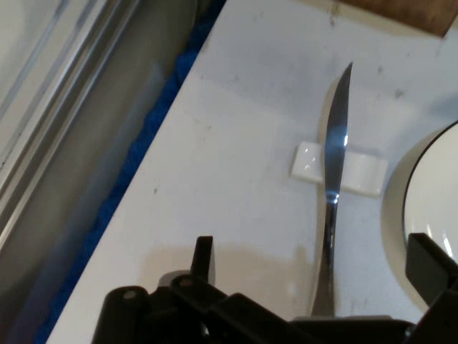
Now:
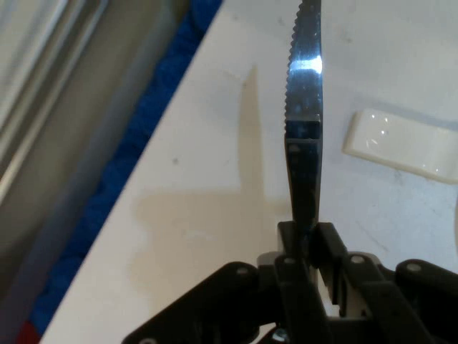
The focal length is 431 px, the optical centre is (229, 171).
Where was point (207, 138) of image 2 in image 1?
[181, 170]
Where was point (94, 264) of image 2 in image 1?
[89, 279]
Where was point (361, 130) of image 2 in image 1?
[301, 158]
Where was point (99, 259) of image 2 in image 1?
[93, 275]
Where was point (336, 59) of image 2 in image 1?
[281, 104]
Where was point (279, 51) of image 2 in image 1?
[236, 100]
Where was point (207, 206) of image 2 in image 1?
[182, 225]
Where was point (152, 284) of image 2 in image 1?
hidden
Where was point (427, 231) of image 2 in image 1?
[358, 238]
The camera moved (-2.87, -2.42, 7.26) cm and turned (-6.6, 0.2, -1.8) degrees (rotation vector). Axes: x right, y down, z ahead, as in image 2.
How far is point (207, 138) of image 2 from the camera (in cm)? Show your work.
In image 1: (181, 170)
Lens distortion: small
Without the rotation = (181, 170) rotated by (6.6, -0.2, 1.8) degrees = (180, 119)
Shift in x = 180 - 207 = -27 px
Pixels from centre = 180 - 229 = -49 px
Depth = (focal length × move right - pixels from centre × move ahead) / shift = (431 × (-2.87) - (-49) × 7.26) / (-27) = (-1236.97 - (-355.74)) / (-27) = -881.23 / (-27) = 32.6 cm
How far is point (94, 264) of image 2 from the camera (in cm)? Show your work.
In image 1: (89, 279)
Lens distortion: small
Without the rotation = (89, 279) rotated by (6.6, -0.2, 1.8) degrees = (88, 223)
Shift in y = 223 - 264 = -41 px
Pixels from centre = 223 - 171 = 52 px
Depth = (focal length × move down - pixels from centre × move ahead) / shift = (431 × (-2.42) - 52 × 7.26) / (-41) = (-1043.02 - 377.52) / (-41) = -1420.54 / (-41) = 34.6 cm
